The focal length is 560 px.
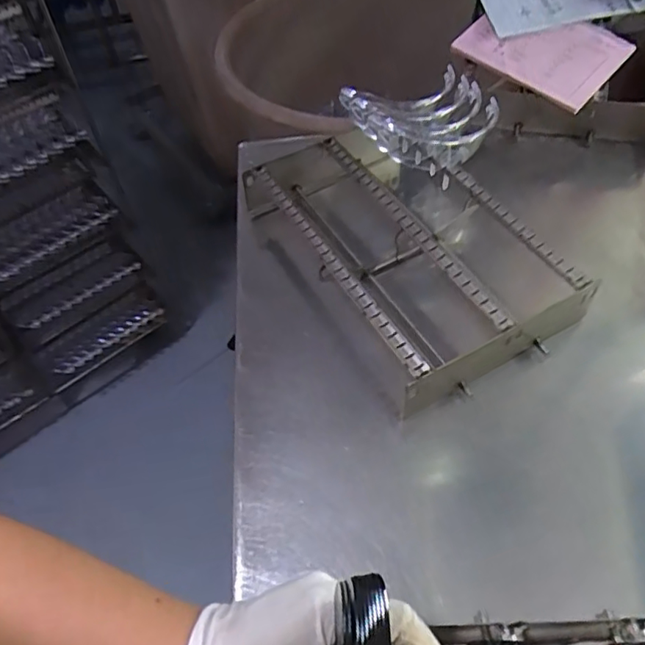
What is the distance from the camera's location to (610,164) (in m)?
0.691

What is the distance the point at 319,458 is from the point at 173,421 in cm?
114.1

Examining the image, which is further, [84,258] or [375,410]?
[84,258]

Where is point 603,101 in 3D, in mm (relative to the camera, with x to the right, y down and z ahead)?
(329, -259, 652)

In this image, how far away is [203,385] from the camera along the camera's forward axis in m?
1.519

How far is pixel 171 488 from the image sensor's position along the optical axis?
5.007 feet

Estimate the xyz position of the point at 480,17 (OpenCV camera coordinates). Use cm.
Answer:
(19.9, -38.3, 70.1)

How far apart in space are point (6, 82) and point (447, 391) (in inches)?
33.40

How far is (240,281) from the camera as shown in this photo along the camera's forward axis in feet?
1.851

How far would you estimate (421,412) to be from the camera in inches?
19.53

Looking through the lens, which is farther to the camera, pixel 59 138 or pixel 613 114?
pixel 59 138

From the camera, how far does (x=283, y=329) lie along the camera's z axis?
564mm

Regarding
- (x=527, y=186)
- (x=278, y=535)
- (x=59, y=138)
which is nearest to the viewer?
(x=278, y=535)

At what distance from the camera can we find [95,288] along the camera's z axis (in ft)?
4.137

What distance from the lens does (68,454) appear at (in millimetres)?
1473

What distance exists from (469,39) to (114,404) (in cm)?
124.7

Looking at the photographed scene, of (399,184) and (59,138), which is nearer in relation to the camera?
(399,184)

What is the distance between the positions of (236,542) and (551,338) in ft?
1.127

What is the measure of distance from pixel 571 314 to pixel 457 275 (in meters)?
0.114

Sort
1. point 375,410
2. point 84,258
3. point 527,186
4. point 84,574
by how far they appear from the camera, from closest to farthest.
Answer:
point 84,574 < point 375,410 < point 527,186 < point 84,258

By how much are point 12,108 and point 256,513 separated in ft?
2.866

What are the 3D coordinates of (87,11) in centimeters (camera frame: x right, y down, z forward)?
(-82.8, -109.4, 196.1)

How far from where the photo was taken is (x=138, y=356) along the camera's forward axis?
1.529 metres
